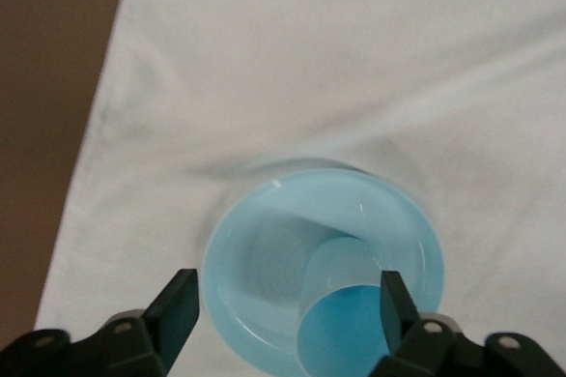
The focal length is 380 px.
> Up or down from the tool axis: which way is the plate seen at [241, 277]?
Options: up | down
down
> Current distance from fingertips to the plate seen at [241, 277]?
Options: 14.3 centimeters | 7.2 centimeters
14.3 centimeters
